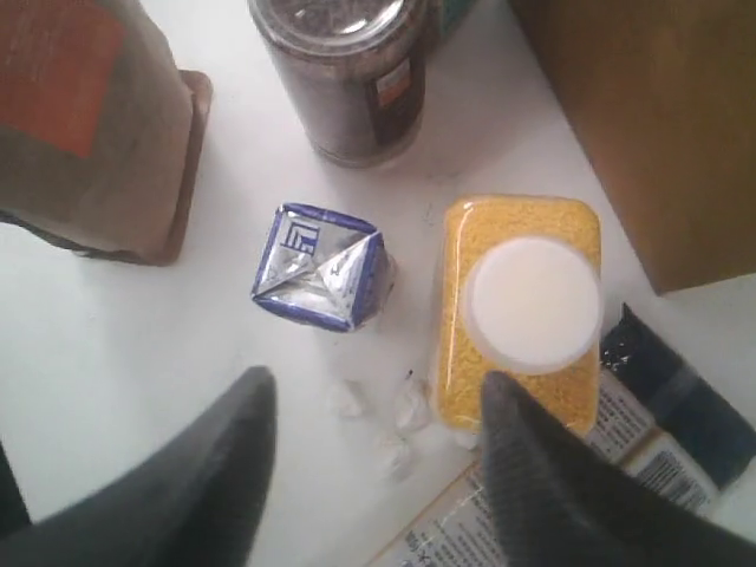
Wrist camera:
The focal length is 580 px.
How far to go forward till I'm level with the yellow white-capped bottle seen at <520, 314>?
Approximately 4.6cm.
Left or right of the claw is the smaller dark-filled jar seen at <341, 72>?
Left, I think.
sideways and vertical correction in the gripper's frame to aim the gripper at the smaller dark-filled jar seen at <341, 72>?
It's 1.2cm to the left and 6.0cm up.
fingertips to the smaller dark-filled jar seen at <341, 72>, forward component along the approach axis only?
14.5cm along the approach axis.
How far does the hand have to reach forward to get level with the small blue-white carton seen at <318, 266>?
Estimated 11.5cm.
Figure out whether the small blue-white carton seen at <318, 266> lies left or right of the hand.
Left for the small blue-white carton seen at <318, 266>.
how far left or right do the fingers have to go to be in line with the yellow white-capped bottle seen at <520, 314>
Around 4.1cm to the right.
